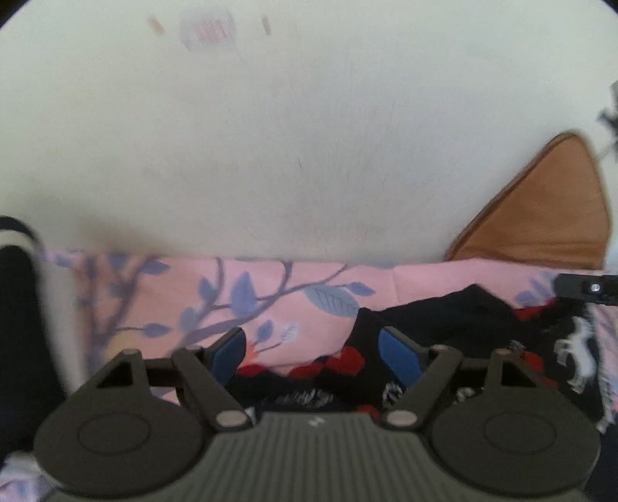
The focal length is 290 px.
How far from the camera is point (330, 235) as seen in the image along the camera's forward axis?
0.917 feet

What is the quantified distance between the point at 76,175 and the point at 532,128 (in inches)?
17.33

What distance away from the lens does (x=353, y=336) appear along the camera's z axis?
0.733 ft

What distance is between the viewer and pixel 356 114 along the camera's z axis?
0.195 m

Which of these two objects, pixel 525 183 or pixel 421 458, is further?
pixel 525 183

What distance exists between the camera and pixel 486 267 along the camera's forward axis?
293mm

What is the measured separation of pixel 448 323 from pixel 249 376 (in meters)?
0.174

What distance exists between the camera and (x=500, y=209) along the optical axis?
0.864 ft

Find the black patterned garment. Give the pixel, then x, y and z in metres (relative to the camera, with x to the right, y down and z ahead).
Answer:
(463,329), at (0.131, 0.056, 0.229)

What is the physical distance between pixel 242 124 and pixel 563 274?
0.455 m

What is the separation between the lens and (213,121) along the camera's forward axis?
18.6cm

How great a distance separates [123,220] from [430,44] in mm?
306

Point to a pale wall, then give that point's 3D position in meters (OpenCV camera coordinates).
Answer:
(309, 135), at (-0.005, -0.100, 0.205)

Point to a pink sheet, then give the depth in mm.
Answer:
(270, 301), 257 mm

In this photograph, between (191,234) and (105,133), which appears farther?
(191,234)

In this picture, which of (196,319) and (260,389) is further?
(196,319)

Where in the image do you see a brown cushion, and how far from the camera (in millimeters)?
(549, 216), 267 millimeters

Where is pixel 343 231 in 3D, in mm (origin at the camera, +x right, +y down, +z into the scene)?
(27, -34, 278)

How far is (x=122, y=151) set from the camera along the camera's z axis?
187mm

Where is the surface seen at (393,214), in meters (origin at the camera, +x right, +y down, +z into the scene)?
(0.074, -0.050, 0.268)

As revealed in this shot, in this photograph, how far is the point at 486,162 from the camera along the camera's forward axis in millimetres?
232
